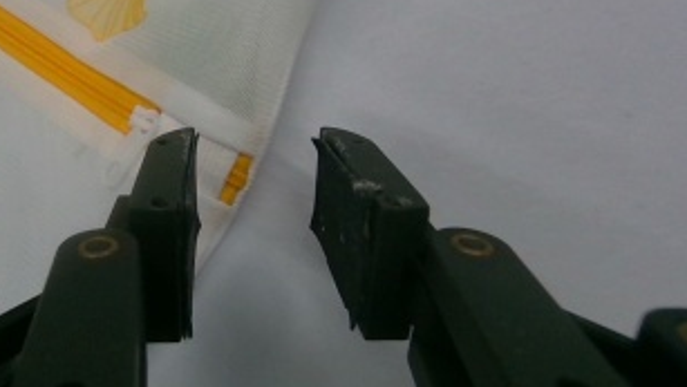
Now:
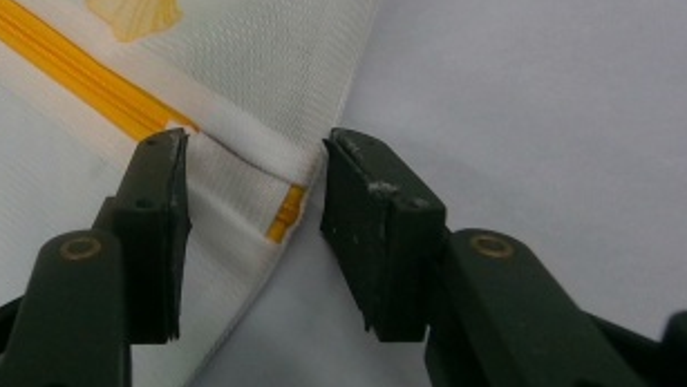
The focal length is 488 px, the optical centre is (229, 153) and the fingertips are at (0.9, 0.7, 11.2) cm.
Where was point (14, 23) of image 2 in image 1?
[8, 31]
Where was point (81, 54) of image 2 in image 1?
[64, 54]
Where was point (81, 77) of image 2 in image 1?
[64, 73]
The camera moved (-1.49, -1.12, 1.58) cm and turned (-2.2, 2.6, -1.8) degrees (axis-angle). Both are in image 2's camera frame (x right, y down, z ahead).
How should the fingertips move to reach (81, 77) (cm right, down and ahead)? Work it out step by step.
Same point in image 1: (64, 73)
Lens distortion: small
Without the rotation = (64, 73) rotated by (2.2, -2.6, 1.8) degrees = (41, 46)
Parallax in x = 41 − 81 = -40 px
Pixels from centre = 41 − 229 = -188 px
Depth = (focal length × move right − pixels from centre × move ahead) ÷ parallax = (488 × (-1.49) − (-188) × 1.58) ÷ (-40) = (-727.12 − (-297.04)) ÷ (-40) = -430.08 ÷ (-40) = 10.8 cm
Right of the camera = (x − centre x) × depth ÷ focal length = (81 − 229) × 10.8 ÷ 488 = -3.3 cm
Down from the camera = (y − centre y) × depth ÷ focal length = (77 − 153) × 10.8 ÷ 488 = -1.7 cm
From the fingertips = (right, down, depth) − fingertips = (-3.3, -1.7, 10.8) − (0.9, 0.7, 11.2) = (-4.2, -2.4, -0.4) cm
Between the fingers? no
